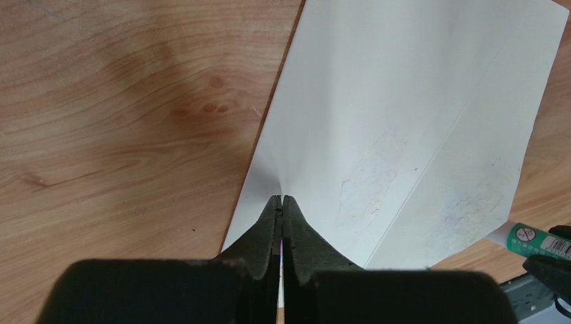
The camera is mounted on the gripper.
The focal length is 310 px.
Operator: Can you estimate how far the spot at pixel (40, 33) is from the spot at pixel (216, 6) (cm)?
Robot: Approximately 5 cm
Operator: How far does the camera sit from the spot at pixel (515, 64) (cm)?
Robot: Approximately 16 cm
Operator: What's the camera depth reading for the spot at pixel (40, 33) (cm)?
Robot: Approximately 9 cm
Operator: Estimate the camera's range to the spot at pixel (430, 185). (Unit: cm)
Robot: Approximately 19 cm
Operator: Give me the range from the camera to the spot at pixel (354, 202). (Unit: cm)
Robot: Approximately 18 cm
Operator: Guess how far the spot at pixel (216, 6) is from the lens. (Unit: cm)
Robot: Approximately 11 cm
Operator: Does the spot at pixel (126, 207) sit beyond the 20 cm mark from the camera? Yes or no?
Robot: No
